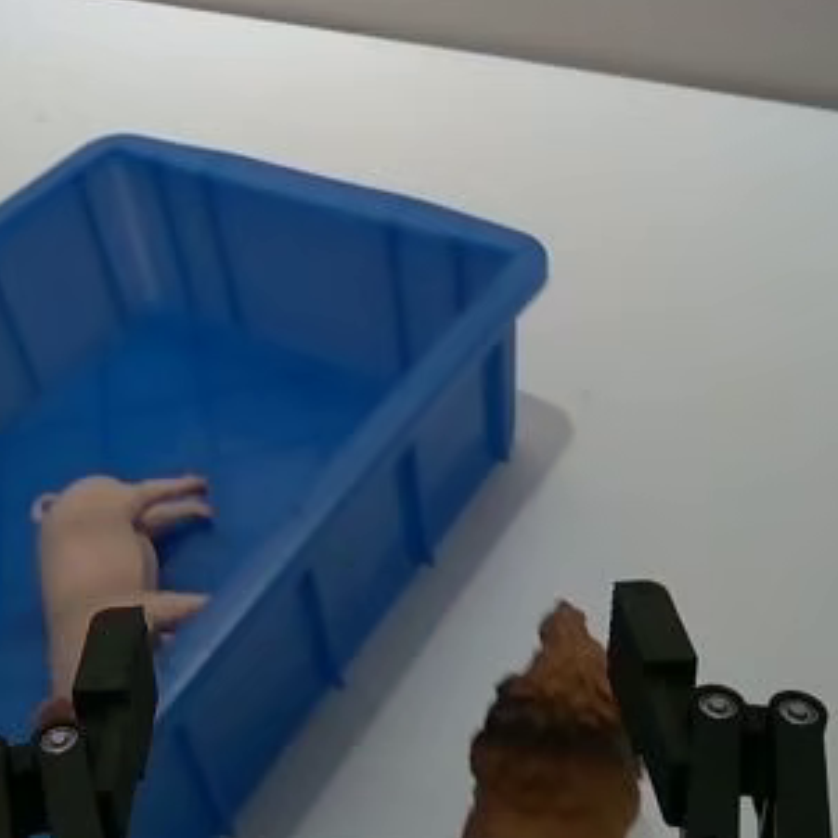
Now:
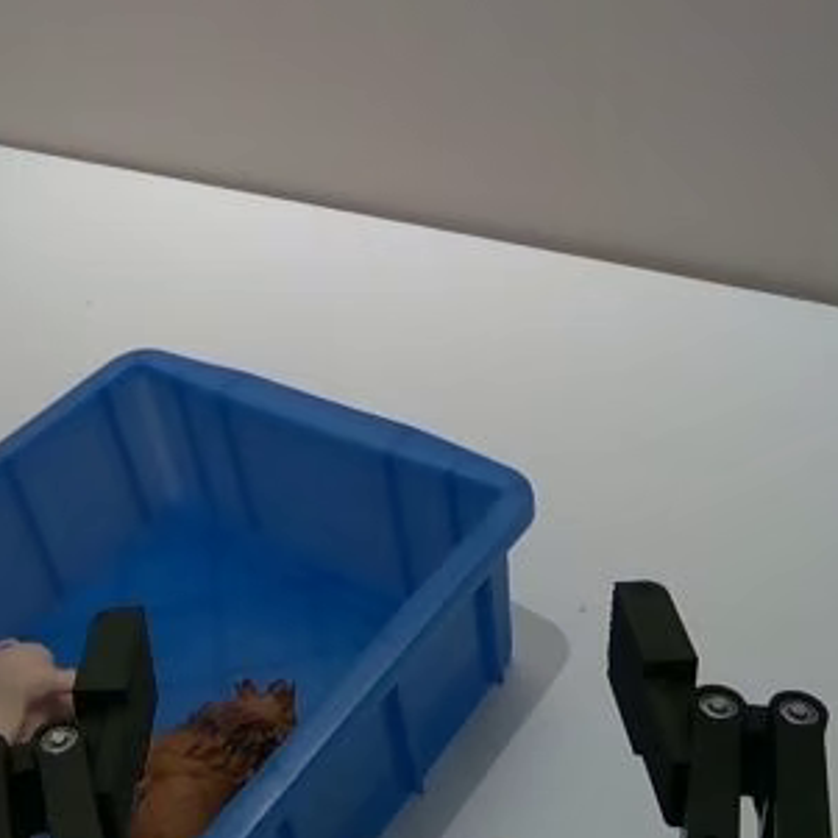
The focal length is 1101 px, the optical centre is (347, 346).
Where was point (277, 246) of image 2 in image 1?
[244, 62]
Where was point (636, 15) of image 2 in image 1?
out of view
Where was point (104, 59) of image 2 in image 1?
out of view
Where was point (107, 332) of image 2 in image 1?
[68, 148]
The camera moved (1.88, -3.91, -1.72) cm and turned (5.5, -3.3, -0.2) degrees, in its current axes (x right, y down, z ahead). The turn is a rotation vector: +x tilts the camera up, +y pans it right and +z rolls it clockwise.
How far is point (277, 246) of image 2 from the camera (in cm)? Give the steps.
Match in image 1: (244, 62)
Lens distortion: small
Corrected for the turn = (244, 62) rotated by (-5.5, 3.3, 0.2) degrees = (310, 173)
Parallax in y = 173 − 246 = -73 px
Pixels from centre = 173 − 346 = -173 px
Depth = (focal length × move down − pixels from centre × move ahead) ÷ parallax = (1101 × (-3.91) − (-173) × (-1.72)) ÷ (-73) = (-4304.91 − 297.56) ÷ (-73) = -4602.47 ÷ (-73) = 63.0 cm
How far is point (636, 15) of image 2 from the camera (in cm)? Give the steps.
Match in image 1: out of view, so can't triangulate
Depth ≈ 48.8 cm
